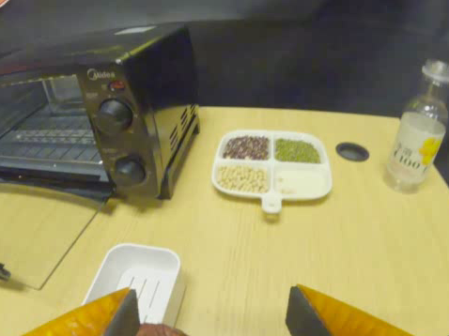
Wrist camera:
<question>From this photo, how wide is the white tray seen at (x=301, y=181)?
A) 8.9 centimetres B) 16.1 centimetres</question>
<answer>B) 16.1 centimetres</answer>
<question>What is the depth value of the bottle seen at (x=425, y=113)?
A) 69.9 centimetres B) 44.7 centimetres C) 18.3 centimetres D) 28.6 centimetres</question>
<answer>D) 28.6 centimetres</answer>
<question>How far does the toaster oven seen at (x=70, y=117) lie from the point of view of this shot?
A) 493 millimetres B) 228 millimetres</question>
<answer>A) 493 millimetres</answer>
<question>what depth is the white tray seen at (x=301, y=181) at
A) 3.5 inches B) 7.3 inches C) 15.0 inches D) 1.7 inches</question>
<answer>C) 15.0 inches</answer>
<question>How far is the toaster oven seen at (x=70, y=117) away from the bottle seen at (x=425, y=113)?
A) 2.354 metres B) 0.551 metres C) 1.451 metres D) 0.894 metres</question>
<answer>B) 0.551 metres</answer>
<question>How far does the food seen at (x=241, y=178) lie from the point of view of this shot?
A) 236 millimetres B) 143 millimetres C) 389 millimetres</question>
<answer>C) 389 millimetres</answer>
